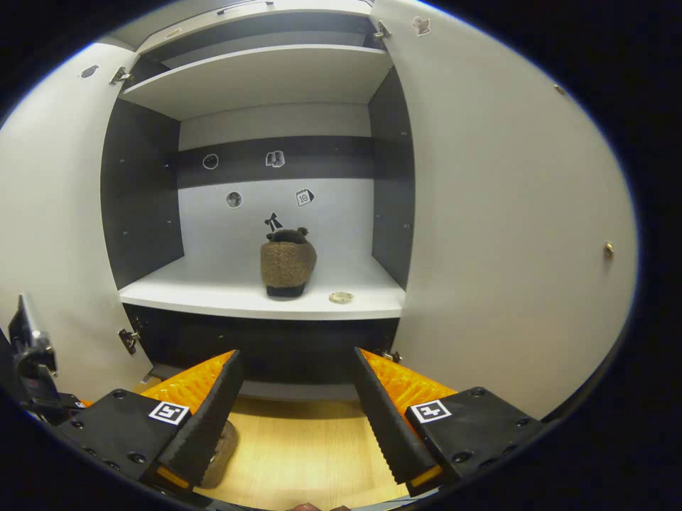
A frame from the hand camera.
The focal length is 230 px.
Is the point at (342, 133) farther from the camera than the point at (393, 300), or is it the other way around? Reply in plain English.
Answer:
The point at (342, 133) is further.
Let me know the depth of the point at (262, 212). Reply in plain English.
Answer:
It's 51.4 centimeters away.
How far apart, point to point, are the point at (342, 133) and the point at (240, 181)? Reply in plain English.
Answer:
The distance is about 28.6 centimeters.
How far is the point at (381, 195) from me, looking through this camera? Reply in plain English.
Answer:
I'd estimate 46.5 centimeters.
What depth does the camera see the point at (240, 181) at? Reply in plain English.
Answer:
The point at (240, 181) sits about 48.5 centimeters away.
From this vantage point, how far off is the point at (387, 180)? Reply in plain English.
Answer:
It's about 41.4 centimeters away.
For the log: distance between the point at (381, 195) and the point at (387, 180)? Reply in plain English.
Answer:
That's roughly 5.5 centimeters.
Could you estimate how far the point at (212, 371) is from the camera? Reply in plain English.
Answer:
Approximately 9.5 centimeters.
